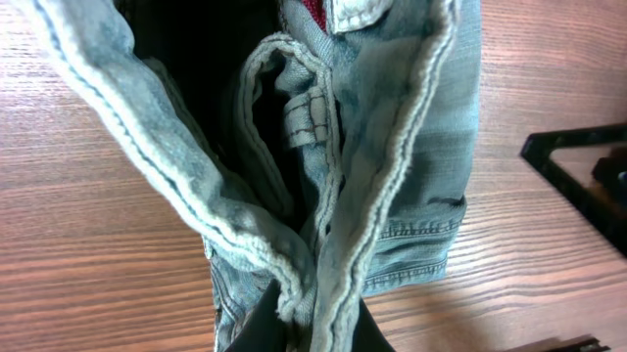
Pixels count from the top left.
Prompt: Depth comparison between the spot at x=593, y=321 and the spot at x=103, y=294: which is farther?
Response: It would be the spot at x=593, y=321.

Prompt: Compare the depth of the spot at x=69, y=229 and the spot at x=458, y=297. Which is farther?
Response: That would be the spot at x=458, y=297.

Prompt: Need depth of the spot at x=140, y=239 from the camera. A rough figure will do.
Response: It's roughly 23cm from the lens.

Prompt: Figure out the depth difference between the spot at x=20, y=315 and the closer spot at x=561, y=179
A rough figure will do.
Response: Roughly 5cm farther from the camera.

Prompt: How far does the spot at x=103, y=294 sit from the spot at x=458, y=297? A rough figure will do.
Response: roughly 33cm

Prompt: How far is the spot at x=140, y=239 located from the spot at x=69, y=229? A rough figure will do.
Response: Roughly 4cm.

